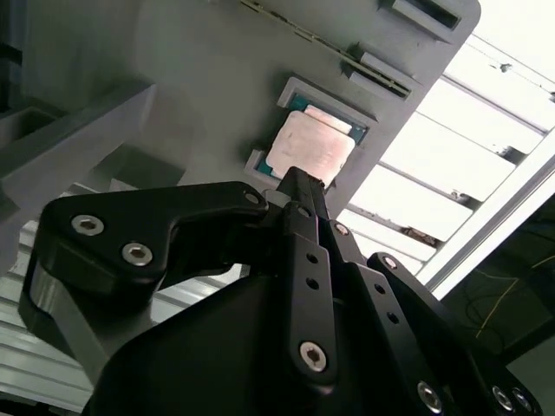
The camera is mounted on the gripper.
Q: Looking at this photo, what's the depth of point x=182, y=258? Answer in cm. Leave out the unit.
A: 10.3
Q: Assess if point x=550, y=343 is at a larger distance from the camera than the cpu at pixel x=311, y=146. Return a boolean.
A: true
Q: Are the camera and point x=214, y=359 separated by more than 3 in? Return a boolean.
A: false
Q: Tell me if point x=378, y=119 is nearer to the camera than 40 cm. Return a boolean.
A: true
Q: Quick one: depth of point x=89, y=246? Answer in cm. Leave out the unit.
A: 6.9
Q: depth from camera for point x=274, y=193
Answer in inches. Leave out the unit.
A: 5.6
